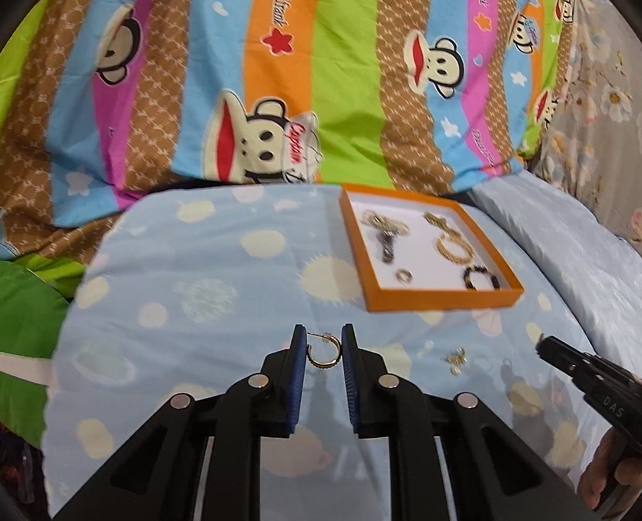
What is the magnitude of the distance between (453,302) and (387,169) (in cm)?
34.3

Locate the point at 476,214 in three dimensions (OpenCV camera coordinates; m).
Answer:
(0.313, -0.093, 0.448)

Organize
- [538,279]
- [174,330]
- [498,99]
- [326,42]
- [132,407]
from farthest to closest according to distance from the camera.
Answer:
[498,99] → [326,42] → [538,279] → [174,330] → [132,407]

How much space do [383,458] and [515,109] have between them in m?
0.977

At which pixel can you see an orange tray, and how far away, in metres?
(441, 300), 0.229 metres

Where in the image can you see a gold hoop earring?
(323, 351)

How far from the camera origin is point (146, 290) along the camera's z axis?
203 millimetres

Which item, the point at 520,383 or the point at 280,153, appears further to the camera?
the point at 280,153

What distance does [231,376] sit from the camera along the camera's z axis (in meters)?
0.165

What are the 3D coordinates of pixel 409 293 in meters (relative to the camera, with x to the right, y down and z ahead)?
(0.077, 0.029, 0.217)

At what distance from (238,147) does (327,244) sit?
0.243m

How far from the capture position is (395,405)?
6.6 cm

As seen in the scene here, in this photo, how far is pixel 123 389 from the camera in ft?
0.436

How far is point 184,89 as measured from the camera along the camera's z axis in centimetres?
34.1

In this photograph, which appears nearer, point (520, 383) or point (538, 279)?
point (520, 383)

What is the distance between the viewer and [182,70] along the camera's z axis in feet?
1.065

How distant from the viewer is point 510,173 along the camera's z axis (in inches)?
24.90

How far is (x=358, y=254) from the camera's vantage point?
0.266m

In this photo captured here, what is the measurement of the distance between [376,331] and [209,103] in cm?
43.2
